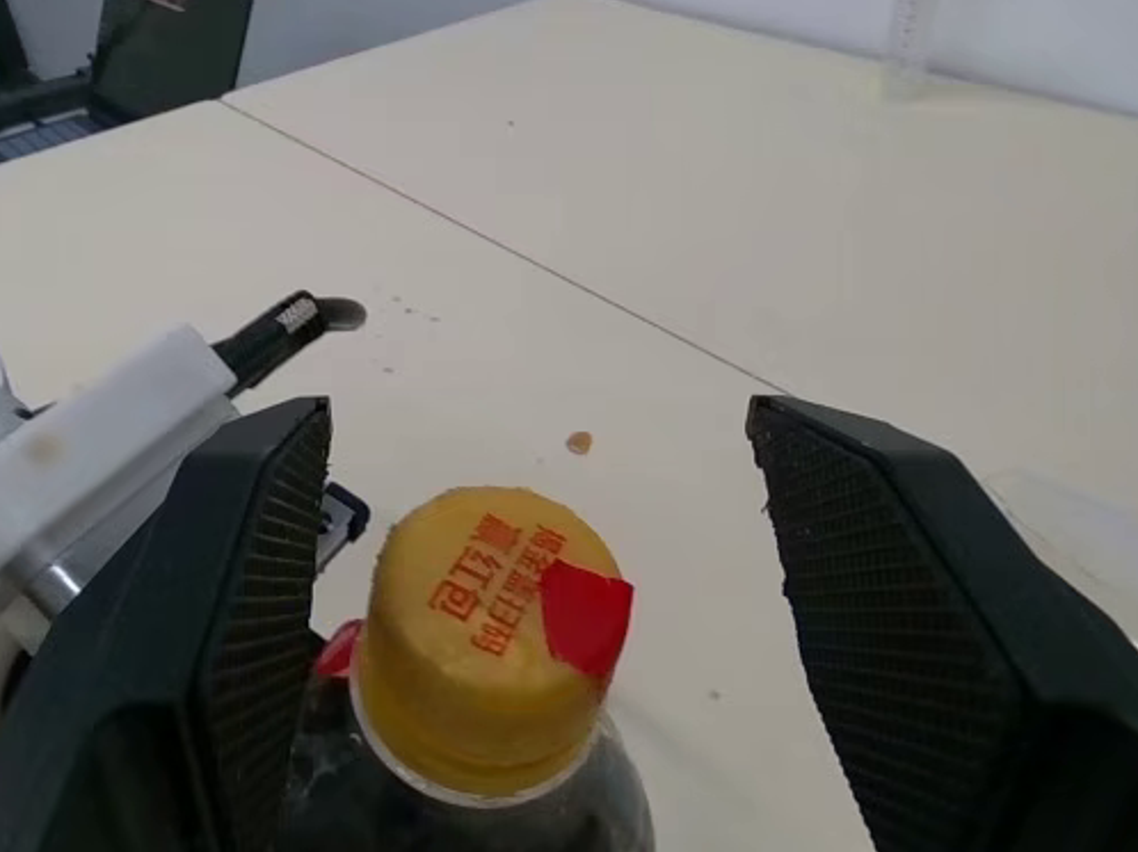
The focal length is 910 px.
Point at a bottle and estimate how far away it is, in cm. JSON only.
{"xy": [462, 761], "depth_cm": 9.1}
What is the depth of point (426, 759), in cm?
9.3
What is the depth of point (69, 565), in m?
0.133
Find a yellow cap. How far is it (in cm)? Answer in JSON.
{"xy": [471, 704], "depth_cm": 8.7}
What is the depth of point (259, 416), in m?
0.092
